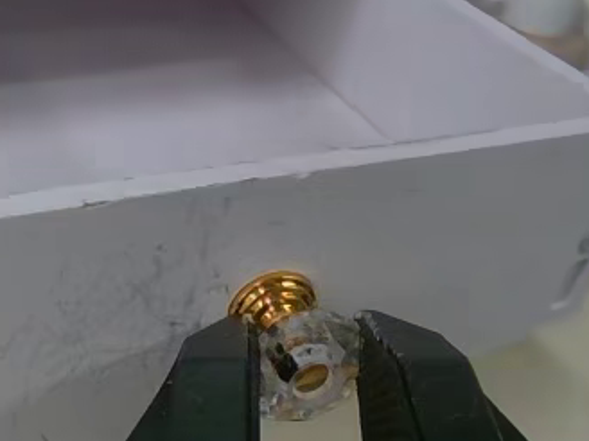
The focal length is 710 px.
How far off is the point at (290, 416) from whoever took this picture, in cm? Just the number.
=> 9.9
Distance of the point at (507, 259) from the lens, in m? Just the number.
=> 0.122
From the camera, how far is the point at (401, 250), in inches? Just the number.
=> 4.3
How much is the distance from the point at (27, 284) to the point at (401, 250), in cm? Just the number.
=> 5.4
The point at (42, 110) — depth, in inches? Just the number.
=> 6.8
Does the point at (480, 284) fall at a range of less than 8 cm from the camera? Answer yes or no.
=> no
